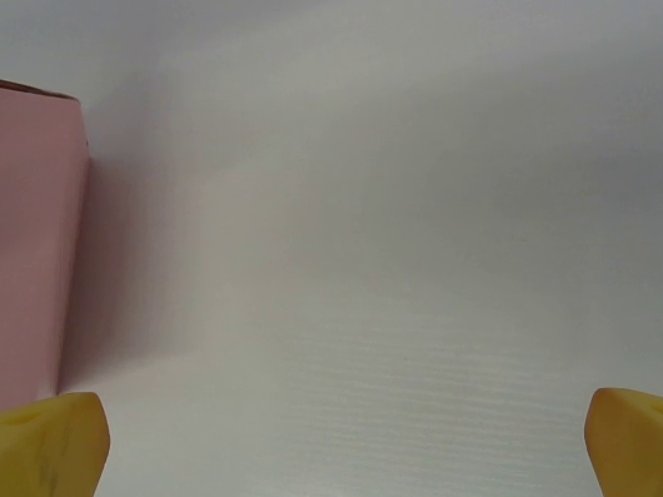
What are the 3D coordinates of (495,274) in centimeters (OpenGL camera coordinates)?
(6.4, -1.0, -18.7)

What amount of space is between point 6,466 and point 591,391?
0.166 m

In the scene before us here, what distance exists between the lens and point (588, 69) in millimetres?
181

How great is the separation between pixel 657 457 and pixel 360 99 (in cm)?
18.8

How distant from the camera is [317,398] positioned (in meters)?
0.216

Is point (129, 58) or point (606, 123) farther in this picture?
point (129, 58)

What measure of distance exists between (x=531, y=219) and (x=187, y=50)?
223 mm

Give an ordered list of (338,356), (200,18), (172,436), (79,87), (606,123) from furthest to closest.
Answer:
(79,87) > (200,18) > (172,436) > (338,356) > (606,123)

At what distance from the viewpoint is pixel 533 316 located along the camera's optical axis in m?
0.179

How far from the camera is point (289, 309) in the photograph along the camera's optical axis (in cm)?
22.9

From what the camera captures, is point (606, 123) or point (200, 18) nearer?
point (606, 123)

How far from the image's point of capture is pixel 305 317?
22.5 cm

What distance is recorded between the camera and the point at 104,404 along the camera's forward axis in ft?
0.912

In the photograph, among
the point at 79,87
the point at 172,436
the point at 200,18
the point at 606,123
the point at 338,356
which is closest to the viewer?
the point at 606,123

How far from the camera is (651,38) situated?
173 mm

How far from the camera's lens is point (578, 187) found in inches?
7.00

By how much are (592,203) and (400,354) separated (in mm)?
93

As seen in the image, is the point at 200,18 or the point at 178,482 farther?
the point at 200,18

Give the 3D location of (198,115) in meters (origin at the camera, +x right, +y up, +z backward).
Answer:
(-0.076, 0.076, -0.278)

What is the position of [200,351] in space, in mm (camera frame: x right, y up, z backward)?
(-66, -52, -251)

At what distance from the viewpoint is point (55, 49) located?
0.360 m

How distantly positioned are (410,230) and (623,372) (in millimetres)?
93

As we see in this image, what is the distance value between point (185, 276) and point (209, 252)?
20 mm
